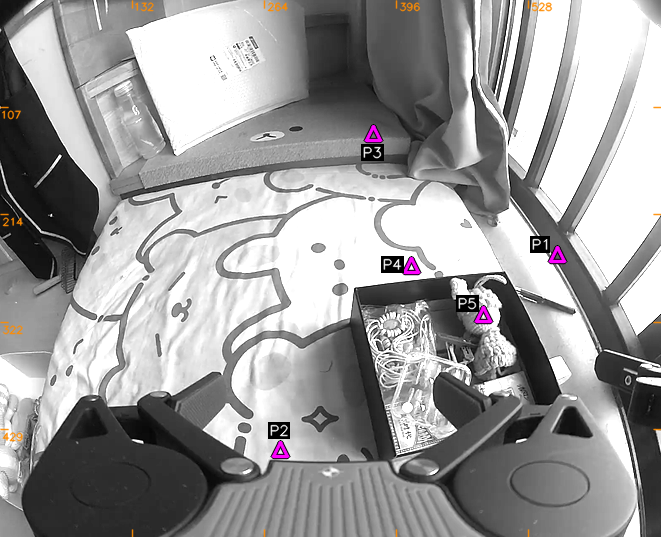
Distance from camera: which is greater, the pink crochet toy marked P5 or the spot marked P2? pink crochet toy marked P5
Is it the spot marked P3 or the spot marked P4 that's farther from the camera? spot marked P3
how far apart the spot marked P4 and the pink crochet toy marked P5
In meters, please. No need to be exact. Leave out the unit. 0.15
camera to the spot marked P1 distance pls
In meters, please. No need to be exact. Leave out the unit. 0.45
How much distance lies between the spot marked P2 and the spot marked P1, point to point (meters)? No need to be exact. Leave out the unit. 0.52
